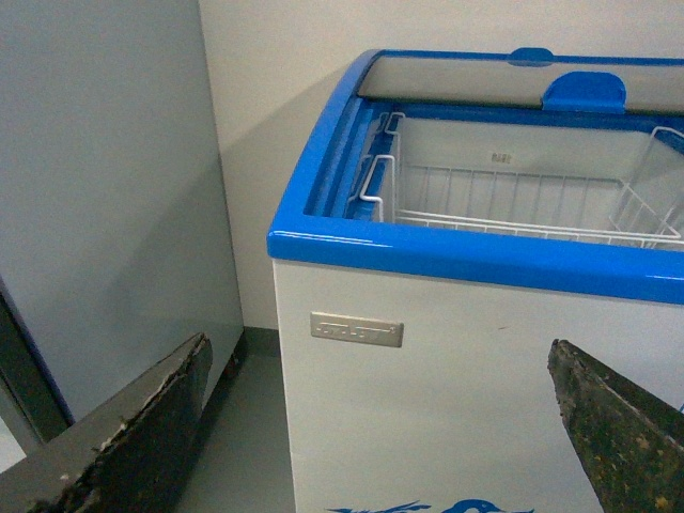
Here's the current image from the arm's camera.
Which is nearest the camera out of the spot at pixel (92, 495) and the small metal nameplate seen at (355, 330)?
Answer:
spot at pixel (92, 495)
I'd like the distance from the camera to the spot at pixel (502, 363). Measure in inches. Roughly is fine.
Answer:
13
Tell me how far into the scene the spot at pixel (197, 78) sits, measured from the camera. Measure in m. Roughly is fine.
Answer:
0.77
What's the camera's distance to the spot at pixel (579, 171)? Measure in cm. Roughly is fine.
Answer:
77
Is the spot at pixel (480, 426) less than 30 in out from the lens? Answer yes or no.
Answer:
Yes
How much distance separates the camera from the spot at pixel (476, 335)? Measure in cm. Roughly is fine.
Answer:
31
